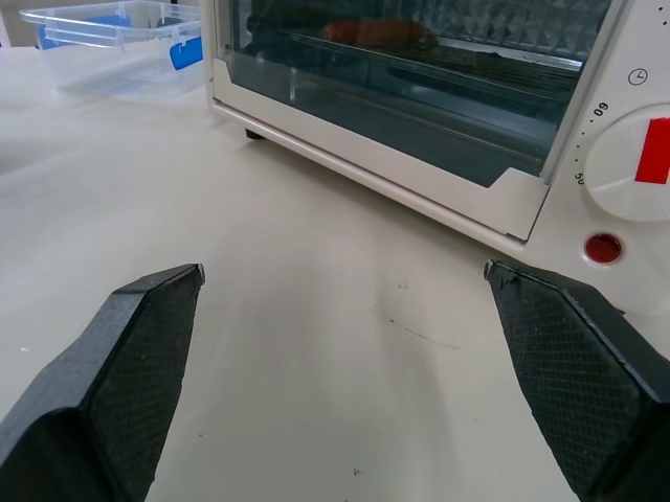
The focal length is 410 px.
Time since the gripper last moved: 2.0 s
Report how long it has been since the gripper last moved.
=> It has been 2.0 s since the gripper last moved.
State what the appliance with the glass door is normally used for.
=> It is normally used for heating, toasting or baking food.
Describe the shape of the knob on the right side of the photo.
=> Round, like a disc
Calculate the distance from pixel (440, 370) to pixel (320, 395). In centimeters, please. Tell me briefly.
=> approx 5.2 centimeters
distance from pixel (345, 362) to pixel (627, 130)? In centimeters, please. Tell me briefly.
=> Best guess: 14.1 centimeters.
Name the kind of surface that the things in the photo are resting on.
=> A smooth, whitish tabletop
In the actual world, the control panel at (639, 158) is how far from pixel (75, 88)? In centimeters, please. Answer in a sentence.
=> It's about 50.2 centimeters.
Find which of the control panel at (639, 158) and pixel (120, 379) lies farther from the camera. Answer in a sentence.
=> The control panel at (639, 158) is farther.
